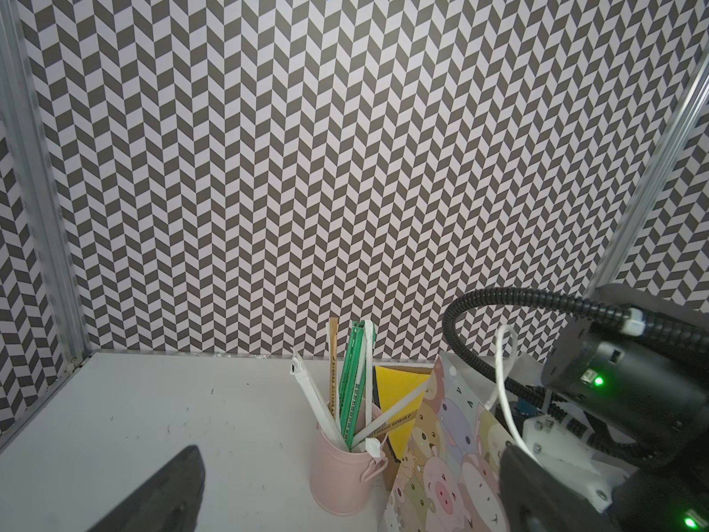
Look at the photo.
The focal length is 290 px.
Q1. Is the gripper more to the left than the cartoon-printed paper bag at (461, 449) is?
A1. Yes.

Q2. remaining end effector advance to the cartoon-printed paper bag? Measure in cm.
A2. 9.3 centimeters.

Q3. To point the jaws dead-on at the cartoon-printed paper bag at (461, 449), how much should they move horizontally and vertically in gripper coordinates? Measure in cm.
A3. Right 9.3 centimeters, down 11.9 centimeters.

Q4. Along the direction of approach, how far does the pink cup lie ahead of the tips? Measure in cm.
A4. 17.9 centimeters.

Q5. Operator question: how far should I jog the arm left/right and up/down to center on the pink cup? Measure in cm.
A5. Right 0.1 centimeters, down 27.2 centimeters.

